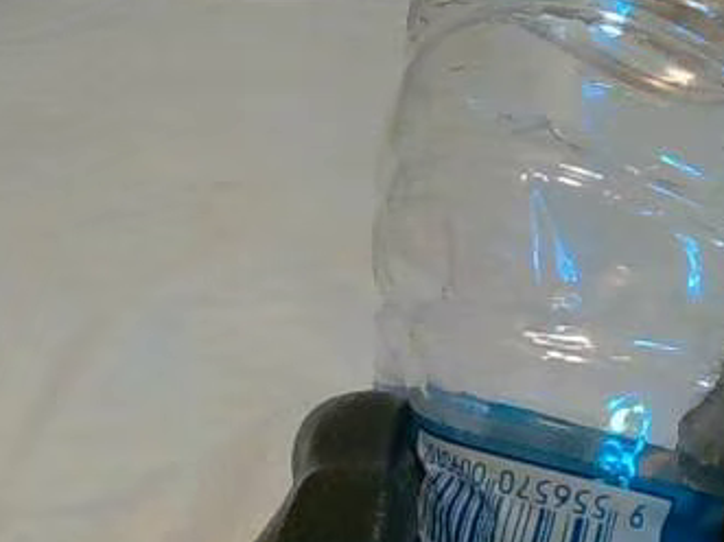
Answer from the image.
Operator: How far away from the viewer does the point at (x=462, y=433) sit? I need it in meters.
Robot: 0.077 m
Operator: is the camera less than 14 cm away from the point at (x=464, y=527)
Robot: yes
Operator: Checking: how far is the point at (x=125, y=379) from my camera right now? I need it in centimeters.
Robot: 36.7 cm
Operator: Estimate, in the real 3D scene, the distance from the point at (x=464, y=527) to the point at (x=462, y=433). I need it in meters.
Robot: 0.008 m
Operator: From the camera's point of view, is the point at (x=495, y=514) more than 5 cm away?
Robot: yes
